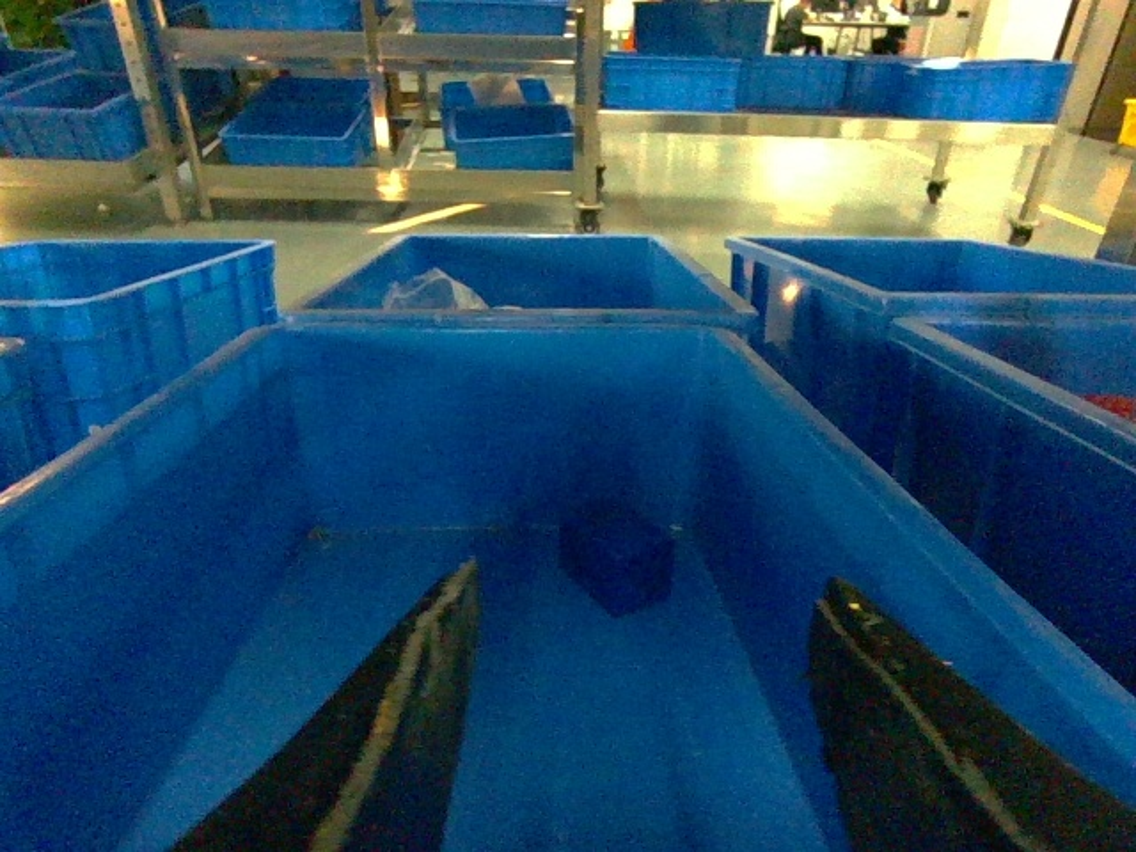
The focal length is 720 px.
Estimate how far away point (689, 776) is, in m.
0.345
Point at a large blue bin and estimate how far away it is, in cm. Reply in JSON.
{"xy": [148, 531], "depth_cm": 31.7}
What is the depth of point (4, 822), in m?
0.233
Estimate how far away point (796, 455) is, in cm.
33.5
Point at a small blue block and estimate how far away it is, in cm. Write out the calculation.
Location: (616, 554)
Opposite edges: (578, 514), (664, 599)
Apparent size = sqrt((664 - 578)**2 + (599 - 514)**2) = 121 px
True size ~ 7.8 cm
Distance = focal length * true size / apparent size = 720 * 7.8 / 121 = 46.4 cm
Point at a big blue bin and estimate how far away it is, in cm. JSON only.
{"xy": [826, 293], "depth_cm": 64.4}
